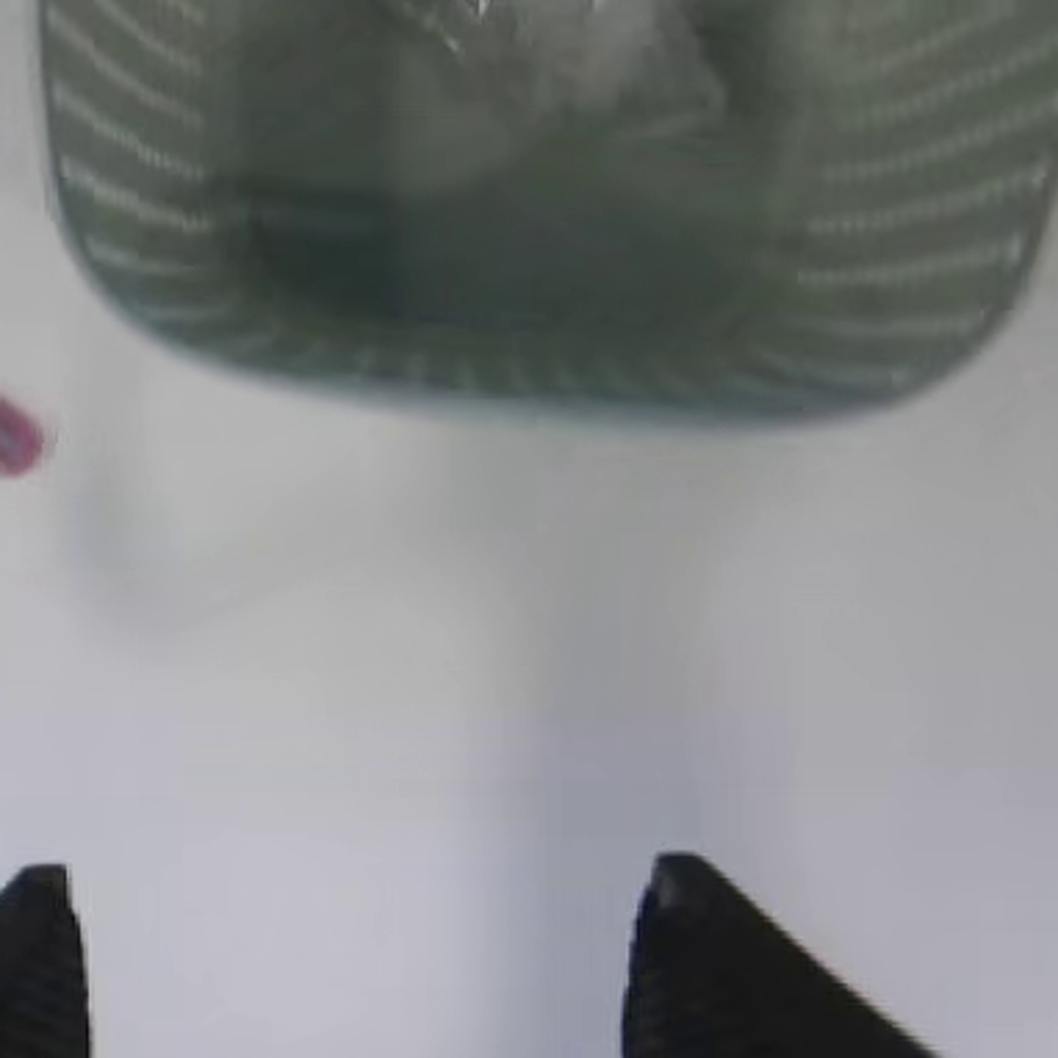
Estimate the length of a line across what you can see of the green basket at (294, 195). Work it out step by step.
Real size ≈ 14.8 cm
Edge pixels: (62, 207), (1051, 207)
Size in pixels = 1051 - 62 = 989 px
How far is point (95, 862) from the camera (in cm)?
30.6
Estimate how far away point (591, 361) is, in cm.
27.7
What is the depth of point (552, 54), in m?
0.276
